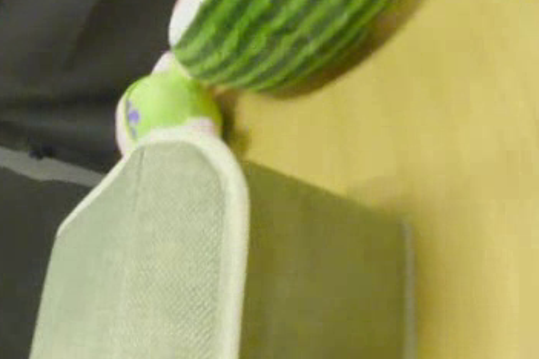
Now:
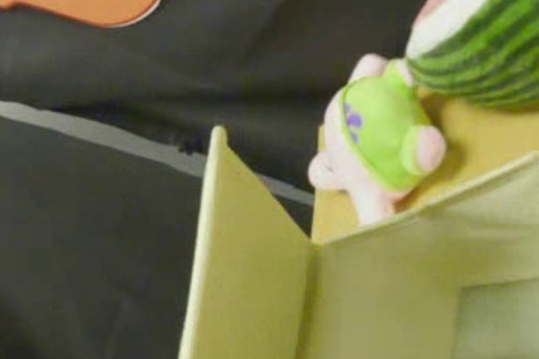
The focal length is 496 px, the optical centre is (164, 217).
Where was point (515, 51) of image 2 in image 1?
[245, 32]
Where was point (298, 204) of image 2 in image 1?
hidden
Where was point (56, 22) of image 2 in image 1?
out of view
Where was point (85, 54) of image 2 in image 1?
out of view
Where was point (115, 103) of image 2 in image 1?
out of view
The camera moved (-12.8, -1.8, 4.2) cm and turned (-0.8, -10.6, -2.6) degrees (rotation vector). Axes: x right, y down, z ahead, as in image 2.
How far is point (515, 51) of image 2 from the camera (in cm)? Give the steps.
Same point in image 1: (245, 32)
Lens distortion: too large to triangulate
Depth ≈ 27.7 cm
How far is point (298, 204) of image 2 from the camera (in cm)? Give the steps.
Same point in image 1: hidden, so can't triangulate
Depth ≈ 107.1 cm
